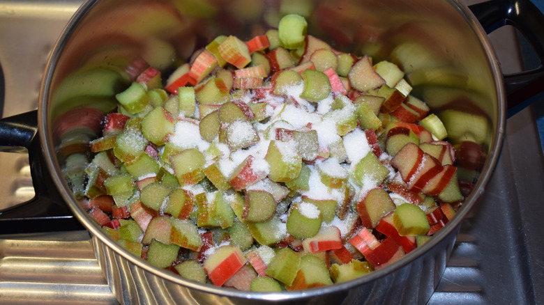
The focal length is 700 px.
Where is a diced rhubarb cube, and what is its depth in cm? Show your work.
Location: (224, 264)
Edges: (208, 276), (240, 250)
Apparent span = √((240 − 208)² + (276 − 250)²) = 41 px
Physical span ≈ 2.1 cm
Distance = focal length × physical span ÷ apparent span = 700 × 2.1 ÷ 41 = 35.9 cm
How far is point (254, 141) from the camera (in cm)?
37.9
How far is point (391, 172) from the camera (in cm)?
38.7
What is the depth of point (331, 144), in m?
0.382
